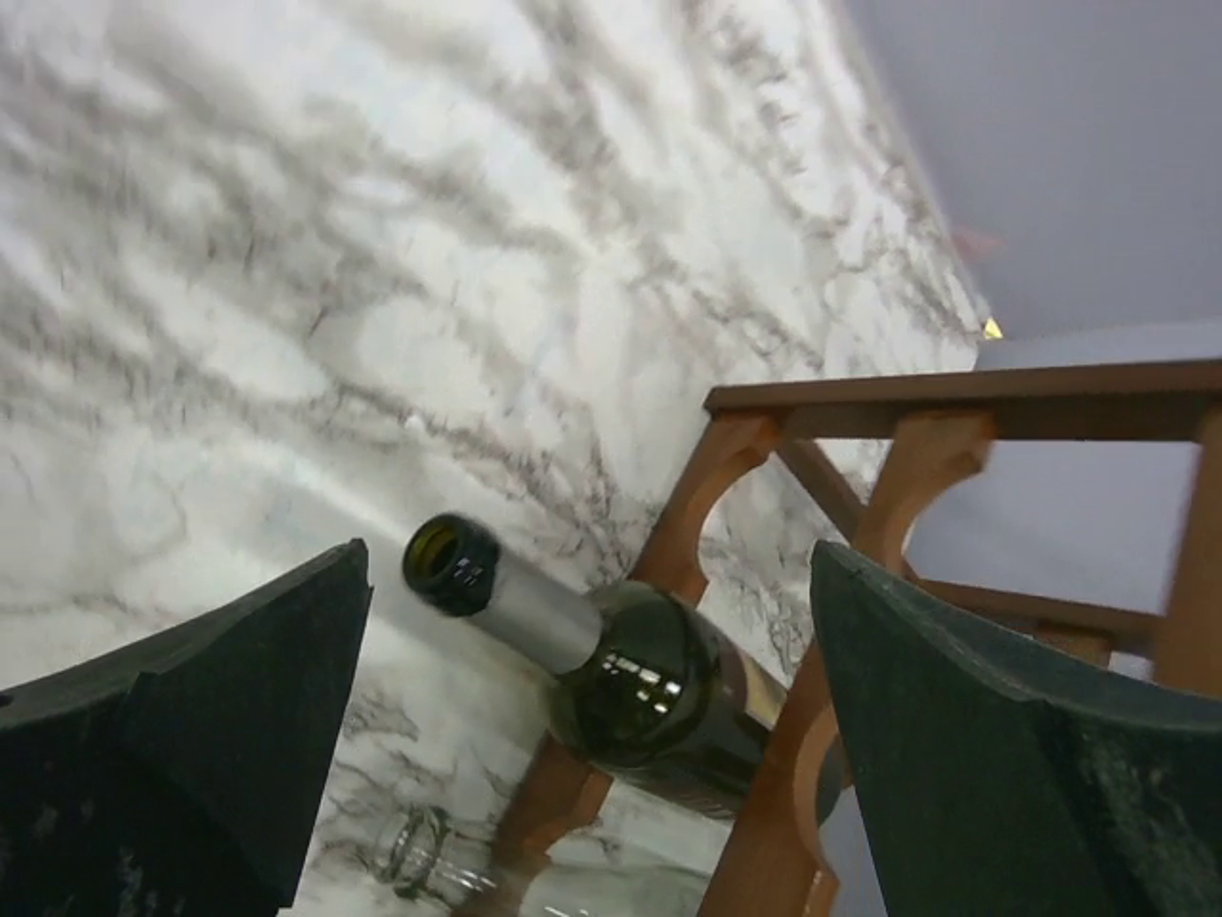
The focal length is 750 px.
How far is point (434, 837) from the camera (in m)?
0.282
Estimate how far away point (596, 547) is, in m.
0.370
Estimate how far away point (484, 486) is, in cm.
32.8
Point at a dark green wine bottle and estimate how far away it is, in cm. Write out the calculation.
Pixel: (659, 702)
Edges: (550, 723), (620, 583)
Apparent size = √((620 - 550)² + (723 - 583)²) = 157 px
Real size ≈ 5.8 cm
Depth = focal length · real size / apparent size = 750 · 5.8 / 157 = 27.7 cm
